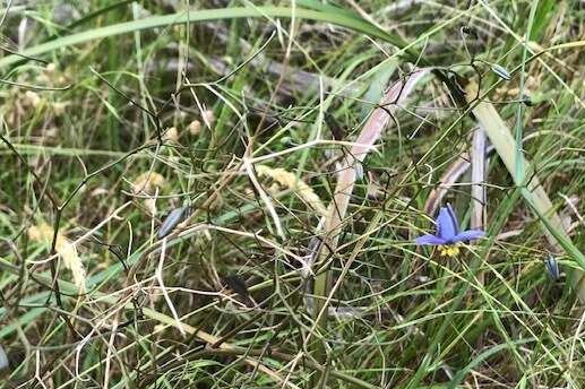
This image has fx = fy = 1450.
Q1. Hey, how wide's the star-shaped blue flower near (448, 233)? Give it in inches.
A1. Edge to edge, the star-shaped blue flower near (448, 233) spans 0.7 inches.

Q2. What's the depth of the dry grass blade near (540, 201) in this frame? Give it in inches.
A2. The distance between the camera and the dry grass blade near (540, 201) comes out to 17.3 inches.

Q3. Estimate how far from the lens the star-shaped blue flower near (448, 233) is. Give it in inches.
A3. The photo places the star-shaped blue flower near (448, 233) at a depth of 15.0 inches.

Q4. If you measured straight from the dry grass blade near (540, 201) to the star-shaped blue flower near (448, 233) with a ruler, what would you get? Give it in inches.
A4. The Euclidean distance from the dry grass blade near (540, 201) to the star-shaped blue flower near (448, 233) measures 2.7 inches.

